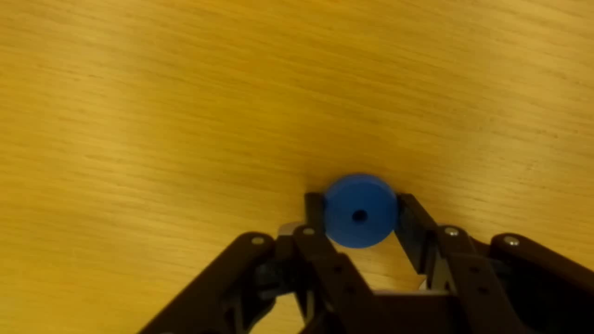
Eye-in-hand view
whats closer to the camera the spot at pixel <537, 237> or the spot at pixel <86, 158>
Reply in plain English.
The spot at pixel <86, 158> sits closer.
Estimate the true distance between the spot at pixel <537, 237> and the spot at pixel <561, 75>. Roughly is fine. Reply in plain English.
Straight line: 84 mm.
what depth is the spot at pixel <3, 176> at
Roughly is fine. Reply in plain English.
158 mm from the camera.
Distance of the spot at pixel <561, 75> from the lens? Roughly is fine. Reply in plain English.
About 153 mm from the camera.
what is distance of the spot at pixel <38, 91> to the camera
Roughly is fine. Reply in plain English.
The camera is 146 mm from the spot at pixel <38, 91>.
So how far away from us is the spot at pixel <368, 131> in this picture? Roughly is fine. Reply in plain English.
That's 158 mm.
